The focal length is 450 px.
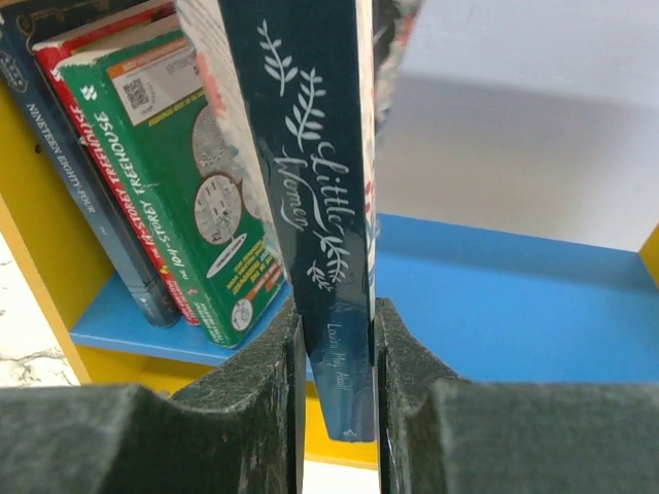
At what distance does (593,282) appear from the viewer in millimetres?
406

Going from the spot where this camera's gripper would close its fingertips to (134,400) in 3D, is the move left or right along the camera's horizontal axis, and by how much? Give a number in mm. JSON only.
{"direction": "left", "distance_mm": 20}

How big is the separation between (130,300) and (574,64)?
463mm

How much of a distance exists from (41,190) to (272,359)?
0.252 meters

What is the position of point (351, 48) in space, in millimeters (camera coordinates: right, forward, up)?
(3, 68, 30)

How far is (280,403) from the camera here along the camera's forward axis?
8.5cm

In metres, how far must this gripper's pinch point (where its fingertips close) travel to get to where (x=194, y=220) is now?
0.154

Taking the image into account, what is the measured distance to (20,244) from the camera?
0.896 feet

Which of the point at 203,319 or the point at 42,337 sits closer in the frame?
the point at 203,319

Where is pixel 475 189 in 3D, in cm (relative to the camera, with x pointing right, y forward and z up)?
(17.9, 53.5, 7.0)

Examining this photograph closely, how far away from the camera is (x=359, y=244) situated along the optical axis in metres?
0.099

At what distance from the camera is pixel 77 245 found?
1.046 feet

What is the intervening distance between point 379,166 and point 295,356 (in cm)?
45.5

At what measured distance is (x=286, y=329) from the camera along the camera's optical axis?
0.111 meters

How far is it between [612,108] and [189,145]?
0.433m

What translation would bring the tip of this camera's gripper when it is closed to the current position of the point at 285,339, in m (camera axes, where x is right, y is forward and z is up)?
(-0.014, -0.045, -0.002)

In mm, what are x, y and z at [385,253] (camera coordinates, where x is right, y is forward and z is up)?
(53, 415, -6)

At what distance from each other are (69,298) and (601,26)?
0.511 meters

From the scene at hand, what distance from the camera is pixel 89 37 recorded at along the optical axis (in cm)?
23.4

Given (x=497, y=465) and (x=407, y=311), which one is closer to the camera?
(x=497, y=465)

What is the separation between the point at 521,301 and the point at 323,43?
36.5cm

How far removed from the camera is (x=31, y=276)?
290 mm

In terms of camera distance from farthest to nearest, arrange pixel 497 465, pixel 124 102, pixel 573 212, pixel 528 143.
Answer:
pixel 573 212, pixel 528 143, pixel 124 102, pixel 497 465

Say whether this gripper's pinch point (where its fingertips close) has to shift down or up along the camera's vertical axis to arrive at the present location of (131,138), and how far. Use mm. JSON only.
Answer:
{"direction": "up", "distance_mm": 74}

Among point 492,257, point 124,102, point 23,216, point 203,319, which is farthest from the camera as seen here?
point 492,257

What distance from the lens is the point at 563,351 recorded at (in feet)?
1.123

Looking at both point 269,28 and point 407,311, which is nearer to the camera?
point 269,28
